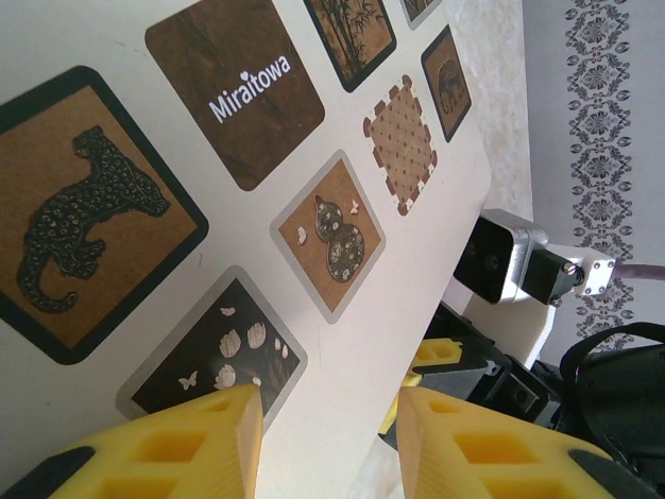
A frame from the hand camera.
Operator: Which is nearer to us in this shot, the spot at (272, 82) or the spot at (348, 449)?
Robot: spot at (272, 82)
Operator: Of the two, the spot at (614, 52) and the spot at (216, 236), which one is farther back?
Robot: spot at (614, 52)
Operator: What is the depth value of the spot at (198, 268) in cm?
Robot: 9.2
